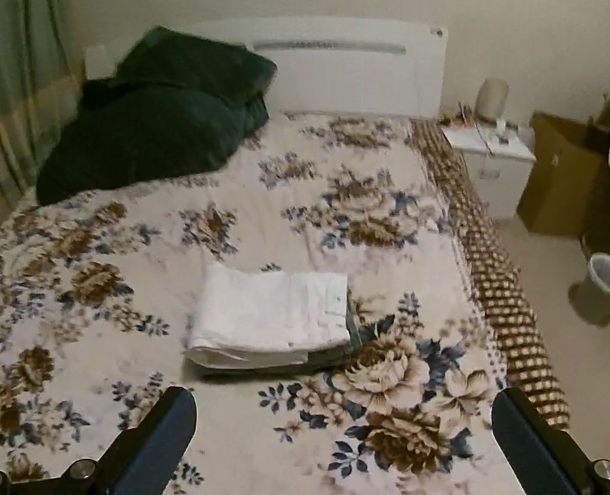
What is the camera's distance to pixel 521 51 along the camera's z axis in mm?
985

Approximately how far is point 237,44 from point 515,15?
903mm

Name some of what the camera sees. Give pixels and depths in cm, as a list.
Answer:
- cardboard box (556,178): 102.2 cm
- nightstand (490,160): 103.3 cm

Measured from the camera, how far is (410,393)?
0.42 meters

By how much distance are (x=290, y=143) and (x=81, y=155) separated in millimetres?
548

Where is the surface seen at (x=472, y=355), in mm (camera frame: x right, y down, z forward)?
(230, 147, 458)

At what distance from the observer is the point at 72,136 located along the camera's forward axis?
32.45 inches

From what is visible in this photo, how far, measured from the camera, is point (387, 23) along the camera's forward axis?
97.6cm

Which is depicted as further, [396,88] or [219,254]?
[396,88]

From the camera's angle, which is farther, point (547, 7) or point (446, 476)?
point (547, 7)

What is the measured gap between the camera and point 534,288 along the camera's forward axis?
3.266ft

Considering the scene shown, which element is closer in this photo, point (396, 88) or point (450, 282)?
point (450, 282)

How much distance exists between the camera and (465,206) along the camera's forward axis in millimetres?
733

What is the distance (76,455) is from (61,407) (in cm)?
8.0

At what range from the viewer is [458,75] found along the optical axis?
1083 millimetres

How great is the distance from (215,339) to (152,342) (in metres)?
0.15

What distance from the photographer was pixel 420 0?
0.93 m

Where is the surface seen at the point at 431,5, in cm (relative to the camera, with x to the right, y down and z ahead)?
(36.8, -77.2, 93.4)
